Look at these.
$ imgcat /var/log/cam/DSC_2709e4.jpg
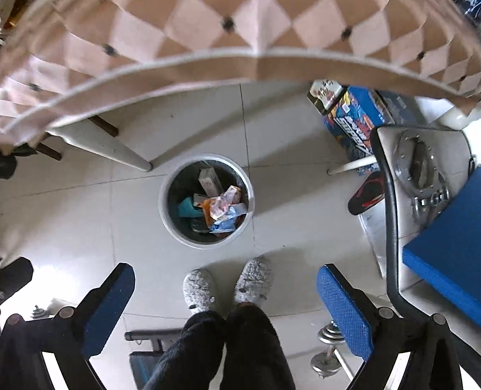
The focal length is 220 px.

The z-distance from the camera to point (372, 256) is 28.0 in.
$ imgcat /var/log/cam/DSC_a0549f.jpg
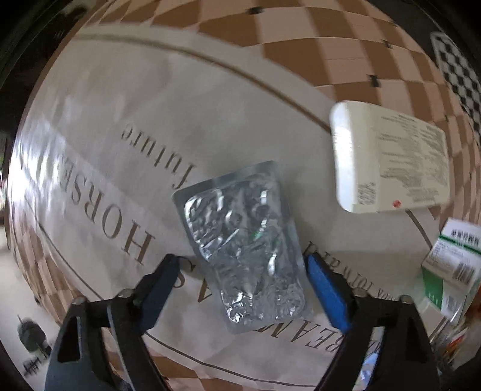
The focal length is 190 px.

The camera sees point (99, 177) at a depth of 6.0 in.
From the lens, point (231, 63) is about 5.5 in away.
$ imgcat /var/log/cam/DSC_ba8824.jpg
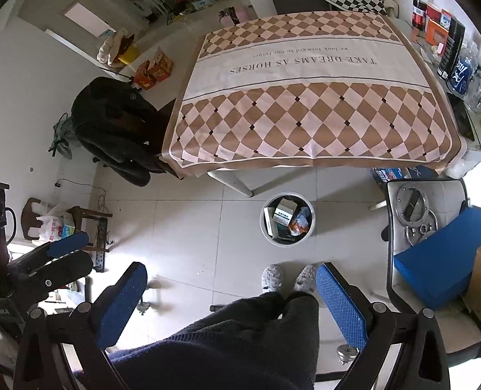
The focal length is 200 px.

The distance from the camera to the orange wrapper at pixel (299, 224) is 29.7 in.
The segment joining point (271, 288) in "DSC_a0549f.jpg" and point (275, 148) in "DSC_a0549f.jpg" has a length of 4.7 in.
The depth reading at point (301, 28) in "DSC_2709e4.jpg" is 6.1 in.
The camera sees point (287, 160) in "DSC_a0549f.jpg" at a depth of 5.7 in.
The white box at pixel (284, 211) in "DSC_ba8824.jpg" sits 30.1 in from the camera.
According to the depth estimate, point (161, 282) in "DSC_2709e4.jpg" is 27.7 in from the camera.
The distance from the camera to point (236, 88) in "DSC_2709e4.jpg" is 30.5 in.
